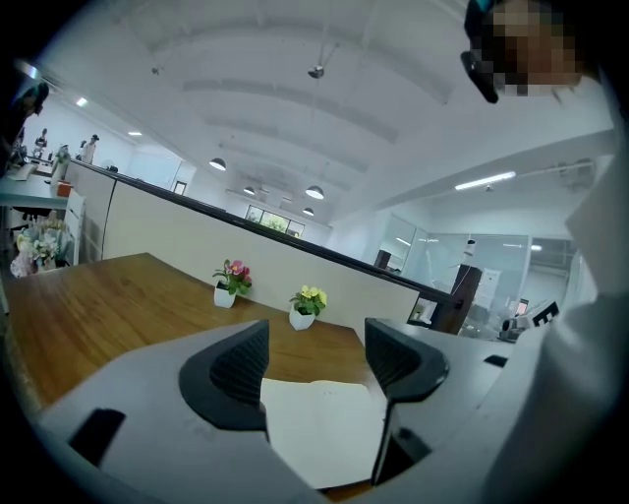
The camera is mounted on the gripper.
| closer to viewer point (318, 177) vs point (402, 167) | point (402, 167) |
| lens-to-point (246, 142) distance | 3.66m |
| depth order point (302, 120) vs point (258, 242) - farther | point (302, 120) |
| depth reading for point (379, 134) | 2.57m |
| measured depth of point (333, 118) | 2.53m |
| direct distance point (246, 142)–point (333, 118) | 2.79m |
